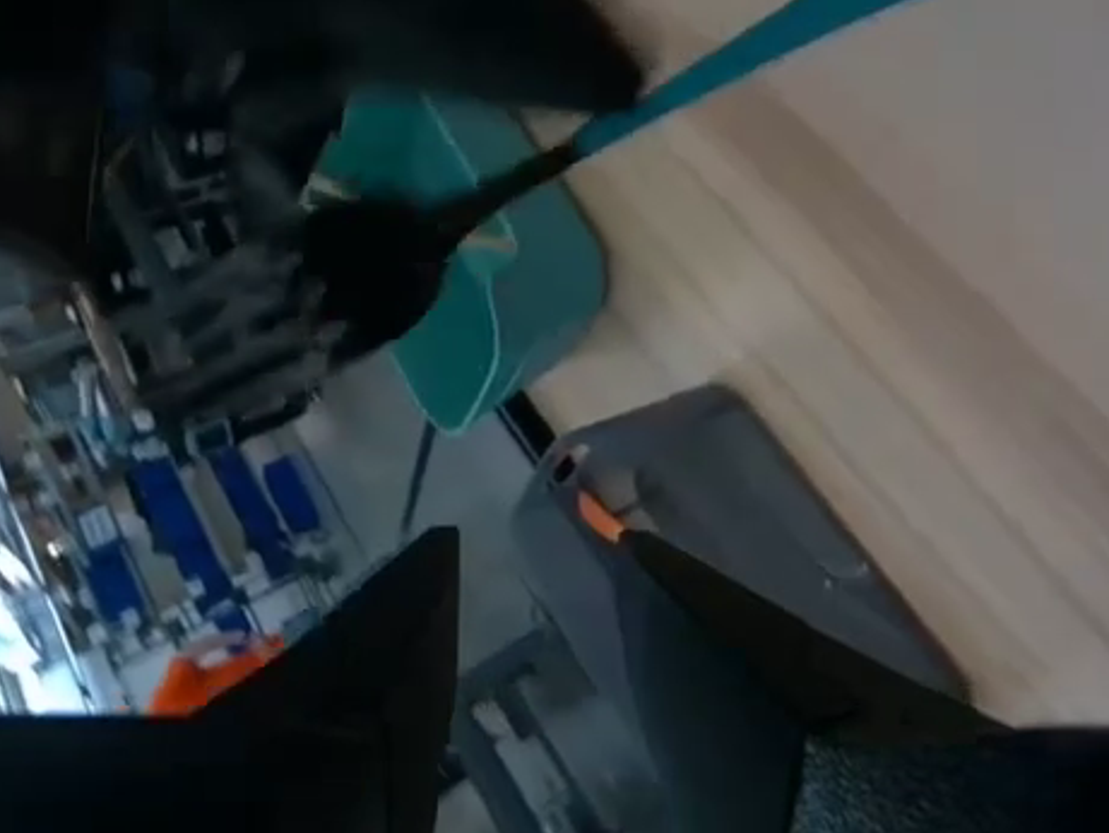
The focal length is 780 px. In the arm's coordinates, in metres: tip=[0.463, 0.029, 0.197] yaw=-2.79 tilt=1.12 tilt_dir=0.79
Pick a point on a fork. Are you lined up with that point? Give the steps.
Fork: at (742, 51)
Spot straight below the gripper: right of the image
Error right in the image ≈ -0.051 m
Error up in the image ≈ 0.045 m
Image right, in the arm's axes = (cos(yaw), sin(yaw)) = (cos(-2.79), sin(-2.79)) = (-0.939, -0.344)
Image up, in the arm's axes = (-sin(yaw), cos(yaw)) = (0.344, -0.939)
Move = error right * image right + error up * image up = -0.051 * (-0.939, -0.344) + 0.045 * (0.344, -0.939) = (0.063, -0.025) m
Target = tip + move = (0.463, 0.029) + (0.063, -0.025) = (0.526, 0.004) m
Length of the move = sqrt(0.063^2 + (-0.025)^2) = 0.068 m
Lined up (within 0.02 m)? 0.068 >= 0.02, so no
